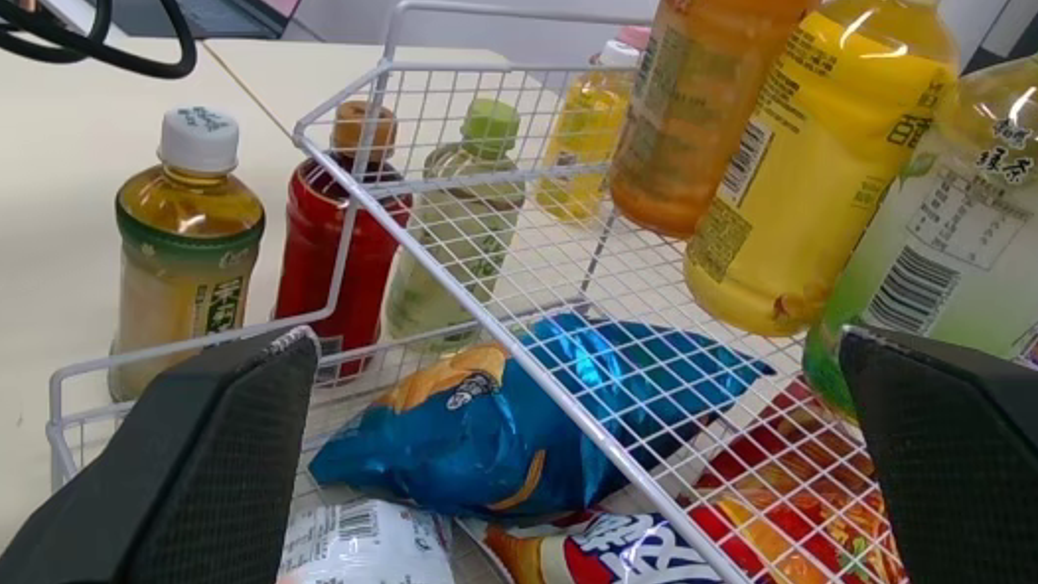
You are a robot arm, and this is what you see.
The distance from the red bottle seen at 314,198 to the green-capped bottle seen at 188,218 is 65 millimeters.
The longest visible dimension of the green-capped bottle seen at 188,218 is 97 millimeters.
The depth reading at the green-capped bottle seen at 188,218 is 310 millimeters.
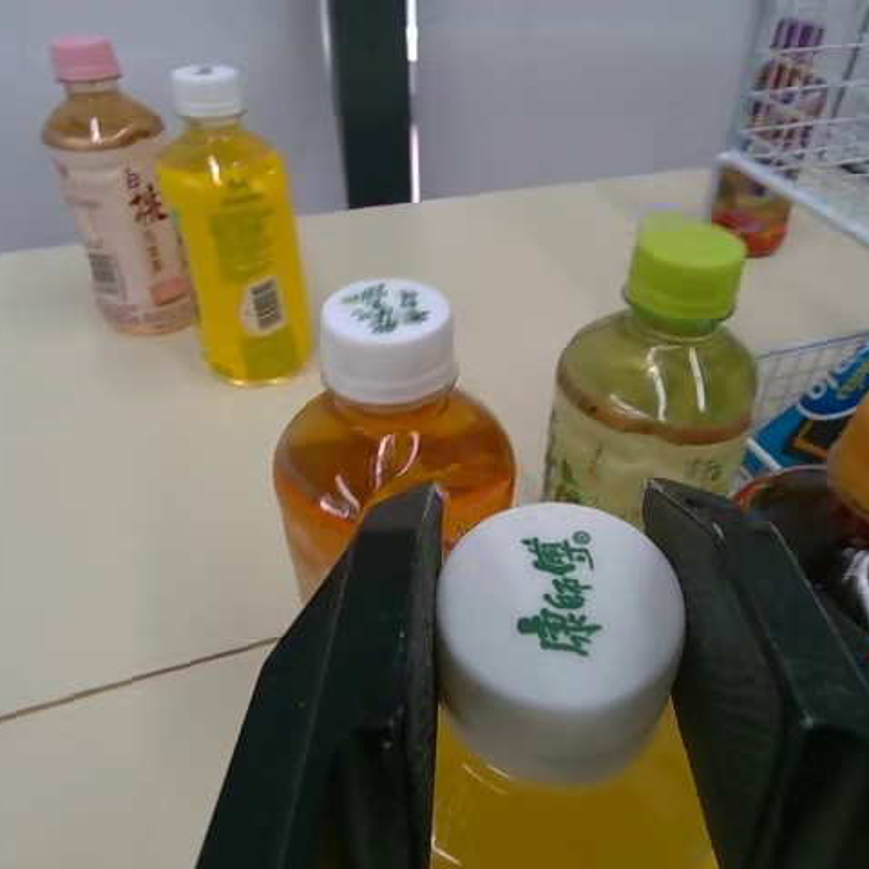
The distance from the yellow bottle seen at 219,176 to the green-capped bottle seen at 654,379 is 236 millimeters.
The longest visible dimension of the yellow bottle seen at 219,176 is 156 millimeters.
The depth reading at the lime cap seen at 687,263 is 181 millimeters.
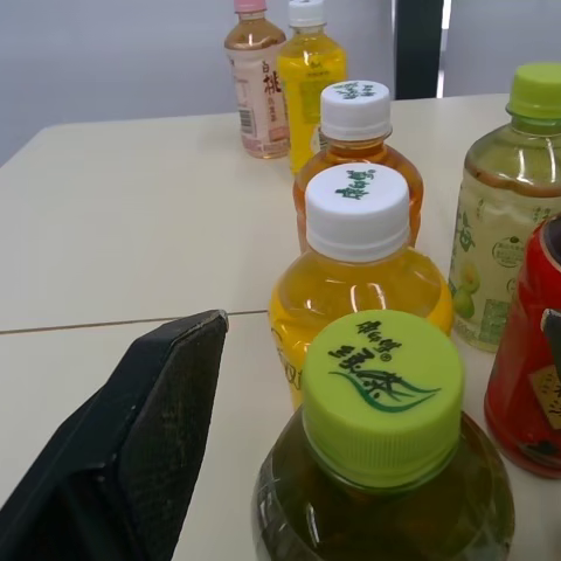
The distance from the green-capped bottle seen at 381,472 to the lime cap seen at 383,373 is 16 millimeters.
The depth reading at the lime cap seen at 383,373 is 78 millimeters.
